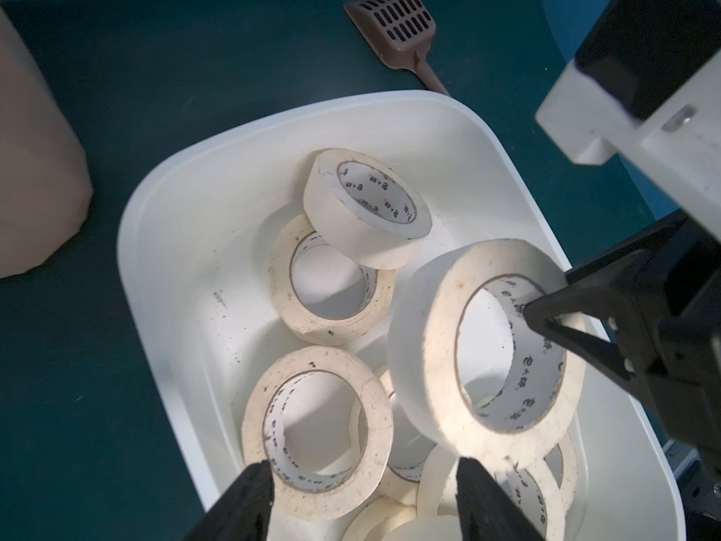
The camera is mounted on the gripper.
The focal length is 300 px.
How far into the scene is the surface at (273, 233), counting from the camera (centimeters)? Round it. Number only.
30

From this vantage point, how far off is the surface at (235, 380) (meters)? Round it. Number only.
0.26

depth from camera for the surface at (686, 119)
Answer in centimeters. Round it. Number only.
8

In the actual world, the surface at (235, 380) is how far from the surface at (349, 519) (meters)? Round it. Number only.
0.15

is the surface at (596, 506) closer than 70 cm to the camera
yes

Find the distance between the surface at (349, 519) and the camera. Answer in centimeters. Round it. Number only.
25

